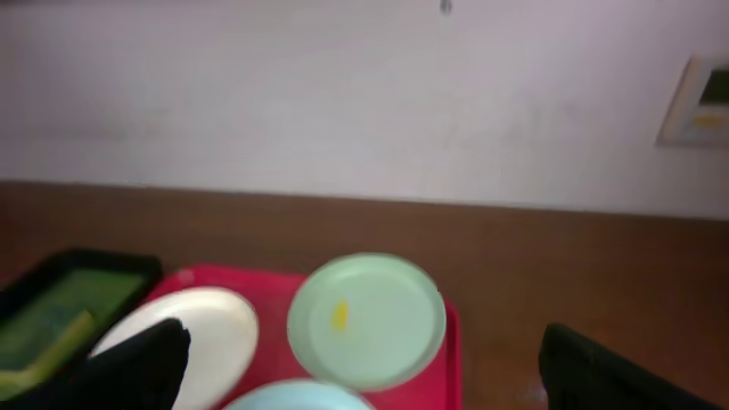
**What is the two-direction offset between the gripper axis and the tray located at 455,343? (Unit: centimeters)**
right 10.2, down 23.9

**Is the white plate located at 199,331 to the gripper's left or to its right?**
left

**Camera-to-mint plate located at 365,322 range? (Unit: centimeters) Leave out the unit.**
44.7

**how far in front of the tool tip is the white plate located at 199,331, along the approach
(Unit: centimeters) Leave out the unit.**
27.7

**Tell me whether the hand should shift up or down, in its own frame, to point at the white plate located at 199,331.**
down

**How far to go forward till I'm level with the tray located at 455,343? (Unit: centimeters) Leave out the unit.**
23.6

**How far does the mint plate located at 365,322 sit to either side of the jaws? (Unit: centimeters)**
right 0.3

